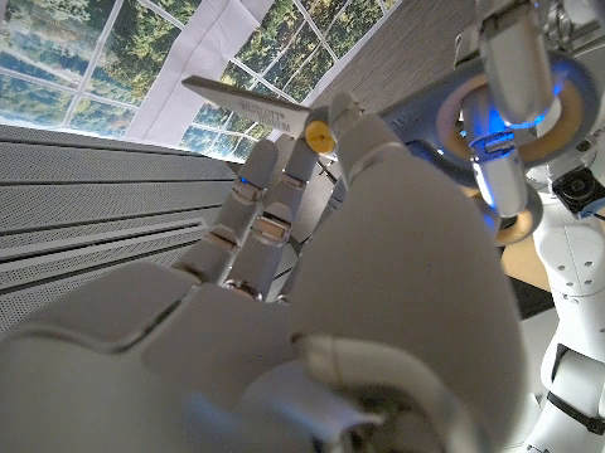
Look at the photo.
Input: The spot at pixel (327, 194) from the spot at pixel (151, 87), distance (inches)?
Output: I'd say 60.7in.
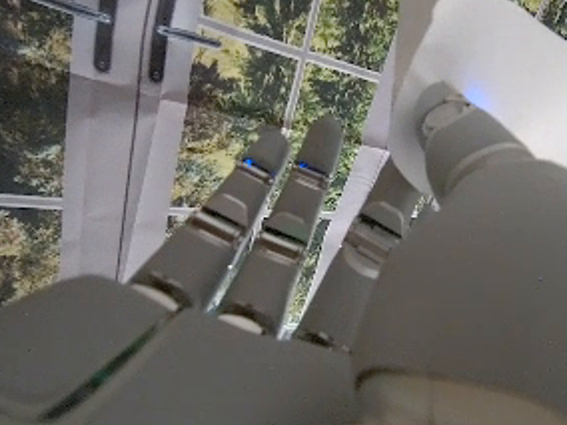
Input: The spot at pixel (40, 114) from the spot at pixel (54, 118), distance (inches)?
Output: I'd say 0.4in.
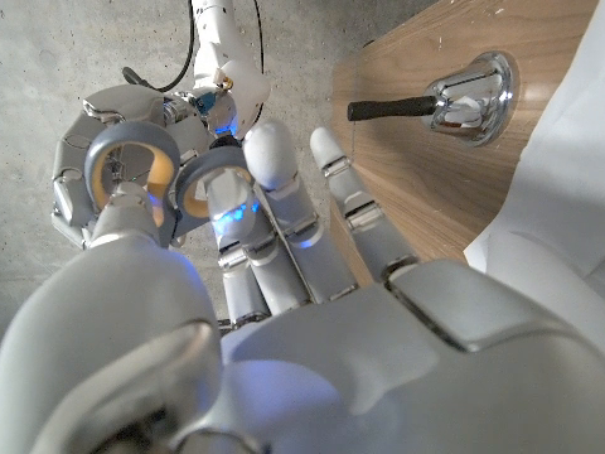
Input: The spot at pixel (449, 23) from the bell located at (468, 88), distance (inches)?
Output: I'd say 4.5in.
